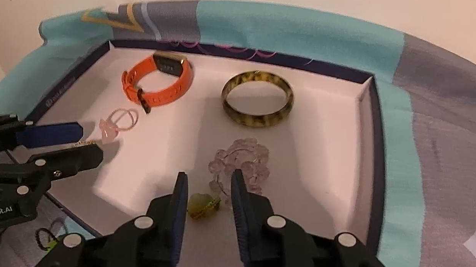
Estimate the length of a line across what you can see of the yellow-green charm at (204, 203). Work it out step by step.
True size ≈ 1.5 cm
Edge pixels: (204, 193), (204, 218)
Size in pixels = 218 − 193 = 25 px
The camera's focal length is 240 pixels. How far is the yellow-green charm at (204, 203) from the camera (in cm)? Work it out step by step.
Distance = focal length × true size ÷ size in pixels = 240 × 1.5 ÷ 25 = 14.4 cm
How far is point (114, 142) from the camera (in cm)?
19.1
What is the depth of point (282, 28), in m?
0.245
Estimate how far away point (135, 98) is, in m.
0.207
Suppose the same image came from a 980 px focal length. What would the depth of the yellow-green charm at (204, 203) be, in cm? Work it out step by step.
Distance = focal length × true size ÷ size in pixels = 980 × 1.5 ÷ 25 = 58.8 cm
